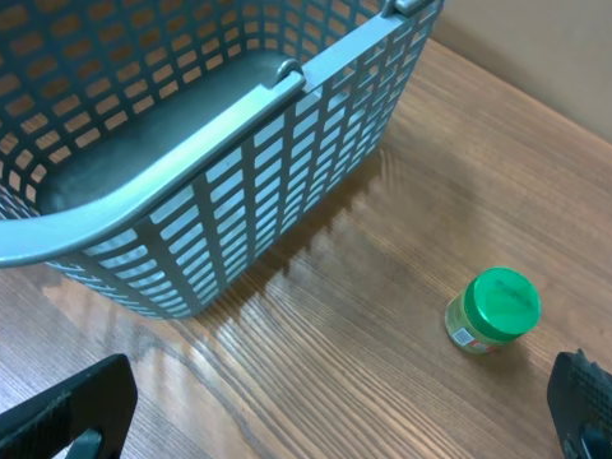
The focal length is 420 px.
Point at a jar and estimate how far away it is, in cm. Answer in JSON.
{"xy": [494, 311], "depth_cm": 37.5}
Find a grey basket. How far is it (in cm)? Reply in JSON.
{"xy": [154, 123], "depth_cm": 51.1}
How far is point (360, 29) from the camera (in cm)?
24.7
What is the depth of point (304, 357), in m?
0.416
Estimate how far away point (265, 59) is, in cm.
58.1
